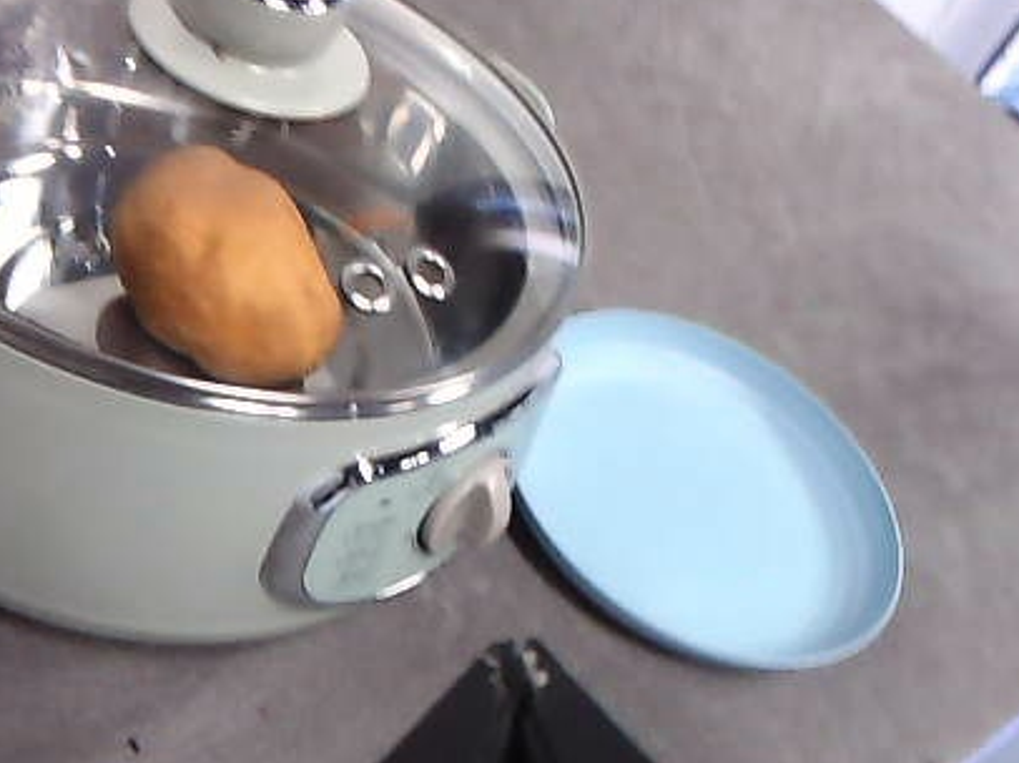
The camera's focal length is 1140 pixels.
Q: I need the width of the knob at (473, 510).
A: 35 millimeters.
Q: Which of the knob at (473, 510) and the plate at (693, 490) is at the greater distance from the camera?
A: The plate.
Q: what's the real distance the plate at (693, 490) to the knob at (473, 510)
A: 199 millimeters.
